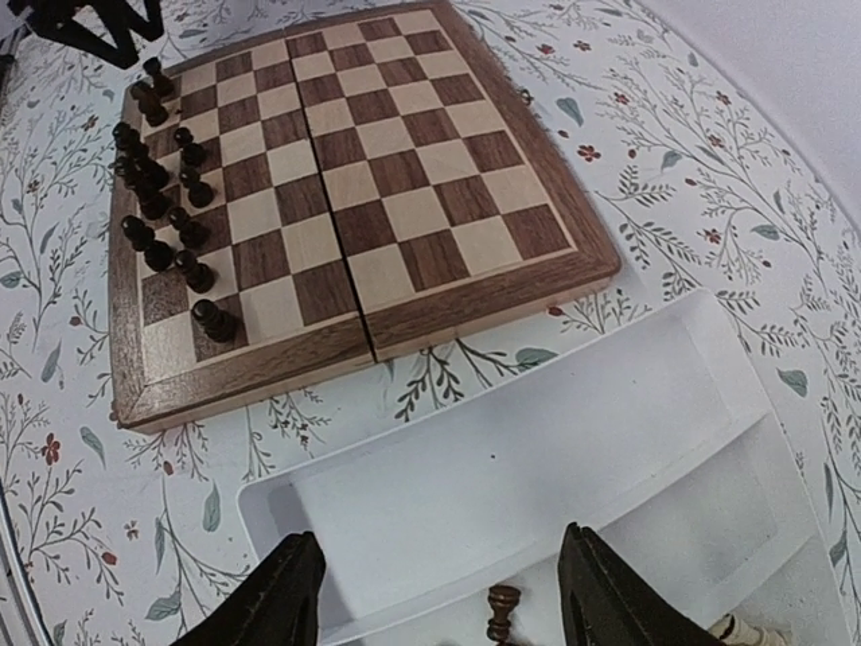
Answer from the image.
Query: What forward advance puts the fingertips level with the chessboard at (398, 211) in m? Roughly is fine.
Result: 0.18
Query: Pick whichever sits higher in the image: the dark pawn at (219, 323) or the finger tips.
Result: the dark pawn at (219, 323)
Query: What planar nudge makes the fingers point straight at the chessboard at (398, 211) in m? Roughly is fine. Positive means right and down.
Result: [-0.02, -0.04]
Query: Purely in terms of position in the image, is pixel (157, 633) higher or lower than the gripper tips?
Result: lower
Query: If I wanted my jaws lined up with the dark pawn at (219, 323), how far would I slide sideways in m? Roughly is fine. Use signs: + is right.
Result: -0.10
